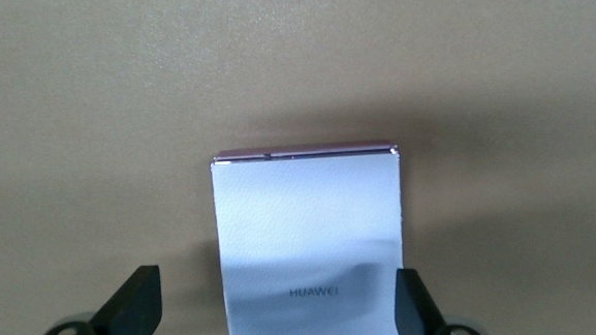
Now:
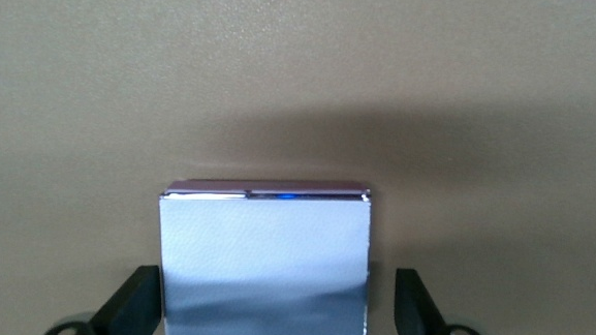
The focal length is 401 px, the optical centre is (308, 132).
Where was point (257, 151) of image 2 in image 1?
[294, 120]
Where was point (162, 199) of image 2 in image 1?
[213, 165]
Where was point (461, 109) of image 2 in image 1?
[475, 66]
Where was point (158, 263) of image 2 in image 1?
[212, 228]
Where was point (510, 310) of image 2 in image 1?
[536, 250]
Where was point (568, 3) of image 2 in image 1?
out of view
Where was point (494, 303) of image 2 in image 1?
[520, 244]
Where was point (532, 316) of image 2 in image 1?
[556, 254]
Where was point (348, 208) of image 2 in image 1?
[379, 161]
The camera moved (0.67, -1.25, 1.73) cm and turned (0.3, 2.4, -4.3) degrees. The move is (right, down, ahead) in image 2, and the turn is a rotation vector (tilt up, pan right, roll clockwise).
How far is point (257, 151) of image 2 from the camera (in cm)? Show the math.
In image 1: (294, 120)
Lens distortion: small
With the camera's turn undone = (294, 120) rotated by (-0.3, -2.4, 4.3) degrees = (278, 120)
Disparity in y = 120 - 151 = -31 px
Pixels from centre = 120 - 132 = -12 px
Depth = (focal length * move down - pixels from centre * move ahead) / disparity = (401 * (-1.25) - (-12) * 1.73) / (-31) = (-501.25 - (-20.76)) / (-31) = -480.49 / (-31) = 15.5 cm
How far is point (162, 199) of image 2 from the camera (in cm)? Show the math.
In image 1: (213, 165)
Lens distortion: small
With the camera's turn undone = (213, 165) rotated by (-0.3, -2.4, 4.3) degrees = (193, 160)
Disparity in y = 160 - 199 = -39 px
Pixels from centre = 160 - 132 = 28 px
Depth = (focal length * move down - pixels from centre * move ahead) / disparity = (401 * (-1.25) - 28 * 1.73) / (-39) = (-501.25 - 48.44) / (-39) = -549.69 / (-39) = 14.1 cm
